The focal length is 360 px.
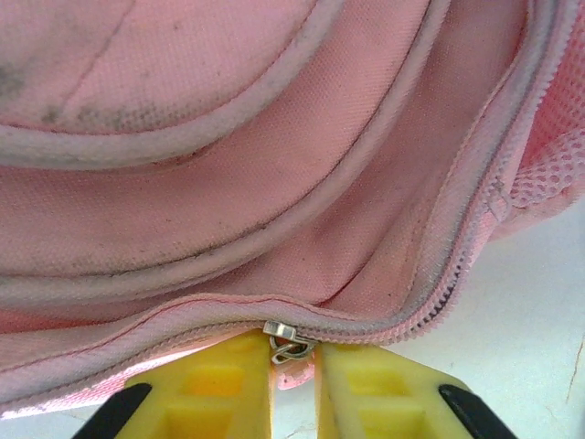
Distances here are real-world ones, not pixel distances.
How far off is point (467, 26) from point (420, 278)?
7.1cm

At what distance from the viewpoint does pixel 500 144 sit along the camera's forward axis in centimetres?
8.4

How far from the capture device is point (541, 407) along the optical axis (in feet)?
0.535

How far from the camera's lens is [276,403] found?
0.477 feet

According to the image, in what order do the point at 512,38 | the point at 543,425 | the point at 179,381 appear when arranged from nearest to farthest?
the point at 179,381
the point at 512,38
the point at 543,425

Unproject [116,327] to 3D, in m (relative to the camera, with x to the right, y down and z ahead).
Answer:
(-0.037, 0.024, 0.076)

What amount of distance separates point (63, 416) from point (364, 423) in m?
0.130

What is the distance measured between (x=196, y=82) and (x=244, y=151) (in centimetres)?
1.8

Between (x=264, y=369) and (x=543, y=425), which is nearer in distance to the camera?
(x=264, y=369)

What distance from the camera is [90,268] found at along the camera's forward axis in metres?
0.073

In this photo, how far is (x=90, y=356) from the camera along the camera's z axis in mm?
72

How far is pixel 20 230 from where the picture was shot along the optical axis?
68mm

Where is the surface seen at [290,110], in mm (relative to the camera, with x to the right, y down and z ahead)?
(0, -24, 81)

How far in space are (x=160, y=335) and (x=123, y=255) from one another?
0.019 metres

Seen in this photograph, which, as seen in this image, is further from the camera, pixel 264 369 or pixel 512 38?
pixel 512 38

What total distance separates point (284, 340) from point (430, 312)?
0.111 feet

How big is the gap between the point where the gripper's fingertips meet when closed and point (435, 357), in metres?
0.094

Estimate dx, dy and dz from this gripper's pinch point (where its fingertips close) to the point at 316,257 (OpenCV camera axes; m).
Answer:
(0.006, -0.024, 0.002)

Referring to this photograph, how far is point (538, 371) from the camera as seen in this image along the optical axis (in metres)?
0.165

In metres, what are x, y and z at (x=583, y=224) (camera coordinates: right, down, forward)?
(0.146, 0.003, 0.177)

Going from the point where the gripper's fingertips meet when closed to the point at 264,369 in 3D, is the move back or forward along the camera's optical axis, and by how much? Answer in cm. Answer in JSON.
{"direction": "back", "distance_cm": 2.3}

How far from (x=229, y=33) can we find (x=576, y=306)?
199 mm

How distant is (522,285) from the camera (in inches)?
6.62

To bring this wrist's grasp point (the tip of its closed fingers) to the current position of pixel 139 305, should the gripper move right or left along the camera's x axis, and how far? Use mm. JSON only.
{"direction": "left", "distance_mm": 37}

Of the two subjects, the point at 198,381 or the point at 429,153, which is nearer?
the point at 198,381

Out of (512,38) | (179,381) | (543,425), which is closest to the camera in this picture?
(179,381)

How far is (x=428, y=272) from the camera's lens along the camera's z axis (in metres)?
0.080
